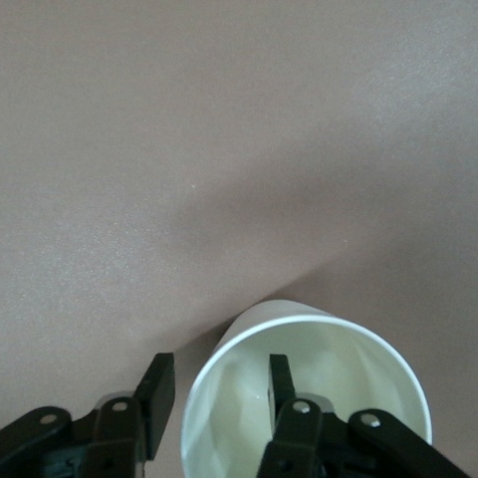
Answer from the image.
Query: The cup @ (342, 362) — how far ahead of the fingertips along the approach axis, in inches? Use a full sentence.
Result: Looking down the gripper's axis, the fingertips are behind the cup @ (342, 362) by 1.0in.
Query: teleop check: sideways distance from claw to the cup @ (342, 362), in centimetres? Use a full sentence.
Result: The lateral shift required before the jaws line up with the cup @ (342, 362) is 5.8cm right.
